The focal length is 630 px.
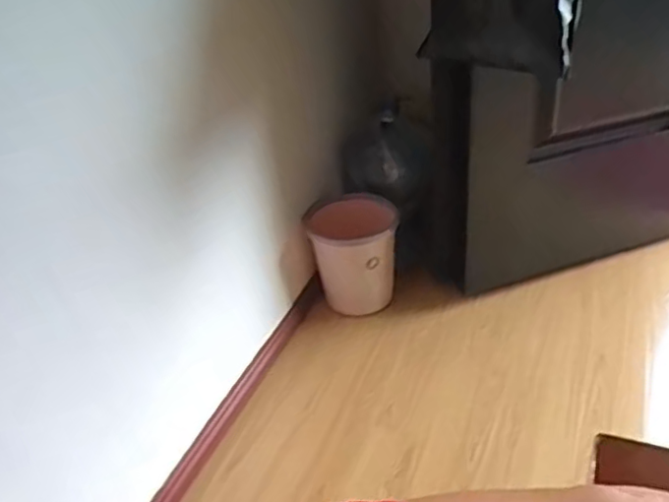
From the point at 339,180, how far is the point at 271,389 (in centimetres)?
62.2

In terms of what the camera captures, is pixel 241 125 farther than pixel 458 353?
No

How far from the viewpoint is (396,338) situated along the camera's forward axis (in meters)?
1.64

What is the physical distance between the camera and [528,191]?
164.6 cm

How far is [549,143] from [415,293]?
0.55 m

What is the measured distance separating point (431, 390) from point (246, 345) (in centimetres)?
48.0

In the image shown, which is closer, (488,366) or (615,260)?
(488,366)

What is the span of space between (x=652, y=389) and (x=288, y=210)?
99.1cm

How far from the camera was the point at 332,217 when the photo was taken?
1647 mm

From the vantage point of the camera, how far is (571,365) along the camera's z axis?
1521mm

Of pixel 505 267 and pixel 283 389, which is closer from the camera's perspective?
pixel 283 389

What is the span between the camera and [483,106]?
4.593 ft

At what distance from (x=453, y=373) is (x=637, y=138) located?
0.80 metres

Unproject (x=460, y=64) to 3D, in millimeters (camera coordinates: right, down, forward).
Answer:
(268, -396, 1334)

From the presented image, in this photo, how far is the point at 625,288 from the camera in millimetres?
1700

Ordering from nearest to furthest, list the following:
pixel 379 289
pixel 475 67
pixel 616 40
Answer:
pixel 475 67
pixel 616 40
pixel 379 289

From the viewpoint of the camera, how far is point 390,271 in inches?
66.06

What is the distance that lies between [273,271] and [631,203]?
102.2 cm

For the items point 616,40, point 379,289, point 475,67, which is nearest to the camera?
point 475,67

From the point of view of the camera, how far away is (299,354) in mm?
1592

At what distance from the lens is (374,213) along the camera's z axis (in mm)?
1617

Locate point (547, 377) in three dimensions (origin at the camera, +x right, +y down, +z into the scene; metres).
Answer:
(0.509, 0.302, 1.496)

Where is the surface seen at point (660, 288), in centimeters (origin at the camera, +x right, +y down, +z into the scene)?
(88.4, 10.3, 168.7)
